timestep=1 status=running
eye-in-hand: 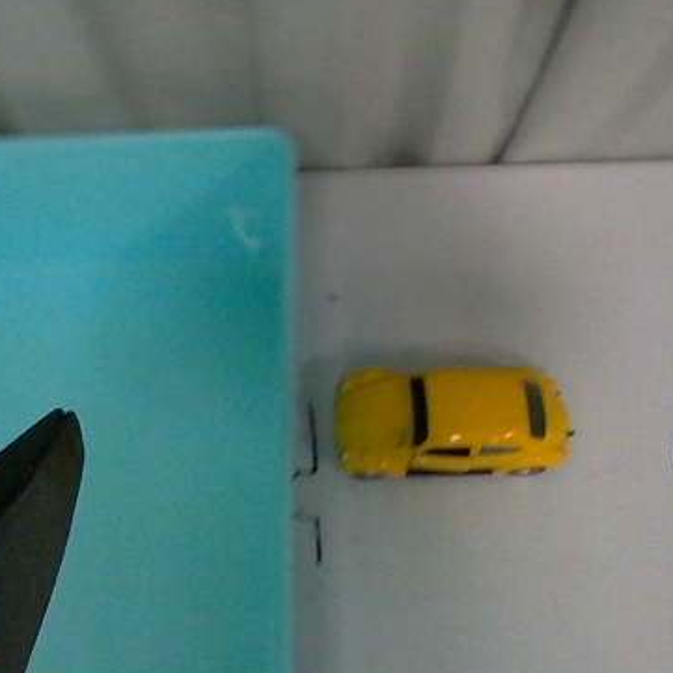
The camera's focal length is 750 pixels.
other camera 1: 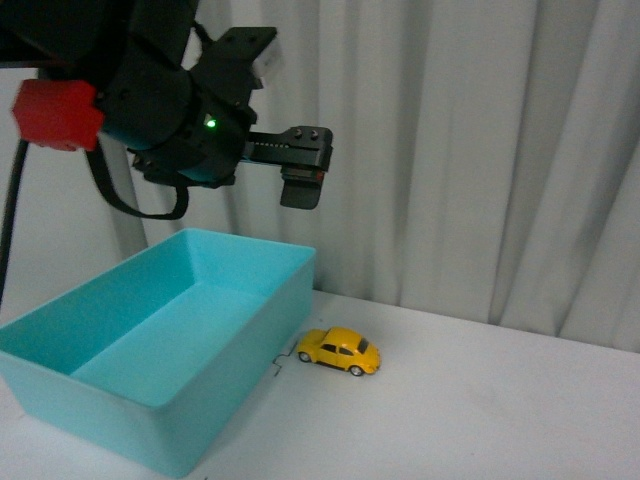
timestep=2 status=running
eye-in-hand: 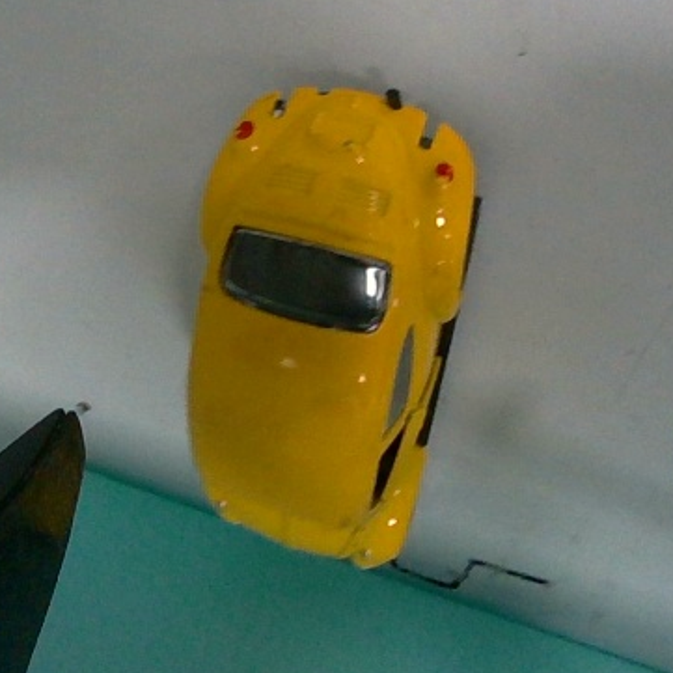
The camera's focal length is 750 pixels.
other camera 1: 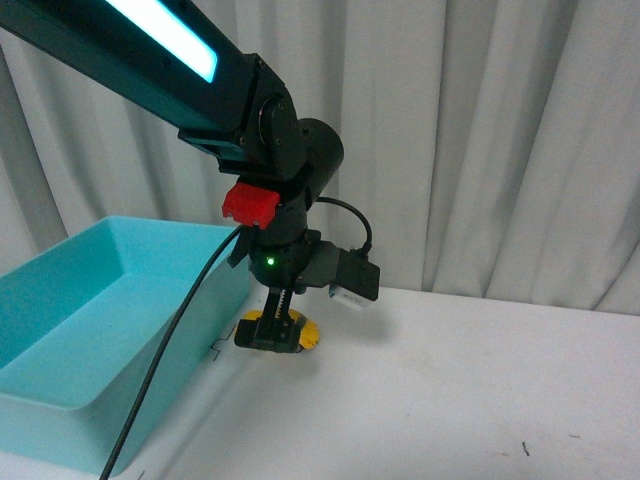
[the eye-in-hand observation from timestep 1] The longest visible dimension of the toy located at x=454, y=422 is 10cm.
